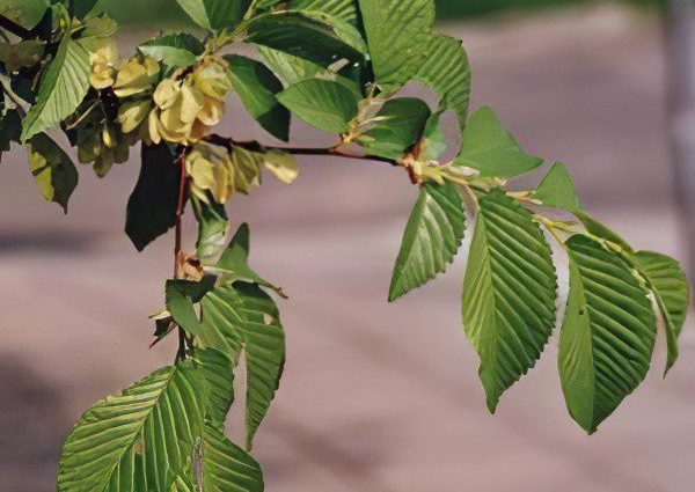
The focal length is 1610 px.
**Question:** In three-dimensional space, how far apart are the point at (534,284) and the brown twig at (178,244)?
**Answer:** The distance separating the point at (534,284) and the brown twig at (178,244) is roughly 9 cm.

**Question:** what is distance of the brown twig at (178,244) to the camera
**Answer:** The distance between the lens and the brown twig at (178,244) is 42 cm.

**Question:** How much is the distance from the small green leaflet at (506,294) to the point at (597,375)?
**Answer:** Straight-line distance, the small green leaflet at (506,294) to the point at (597,375): 3 cm.

**Question:** In this picture, how far from the camera is the small green leaflet at (506,294)?
**Answer:** The small green leaflet at (506,294) lies at roughly 41 cm from the camera.

